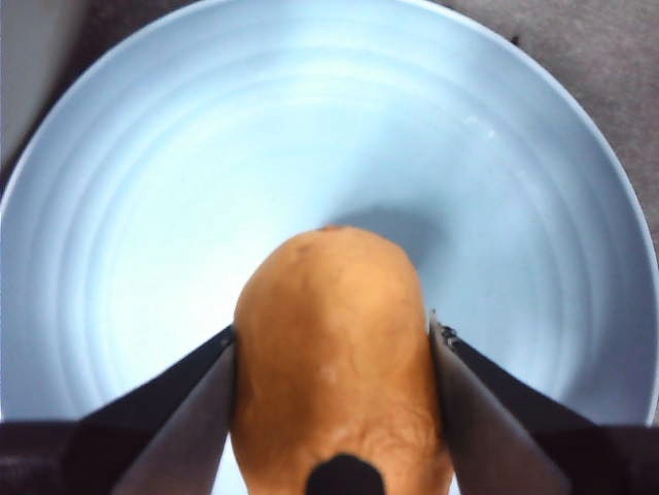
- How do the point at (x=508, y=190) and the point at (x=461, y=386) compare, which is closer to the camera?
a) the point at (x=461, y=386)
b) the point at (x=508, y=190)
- a
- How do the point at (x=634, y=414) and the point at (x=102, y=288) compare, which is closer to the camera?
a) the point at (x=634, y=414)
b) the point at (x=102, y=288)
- a
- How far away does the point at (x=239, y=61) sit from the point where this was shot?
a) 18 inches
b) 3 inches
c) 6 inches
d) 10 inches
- c
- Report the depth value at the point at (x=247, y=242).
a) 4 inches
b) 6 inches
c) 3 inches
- b
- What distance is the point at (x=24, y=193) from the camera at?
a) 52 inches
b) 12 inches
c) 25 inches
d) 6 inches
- d
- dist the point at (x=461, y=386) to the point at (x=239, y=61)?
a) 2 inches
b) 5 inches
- b
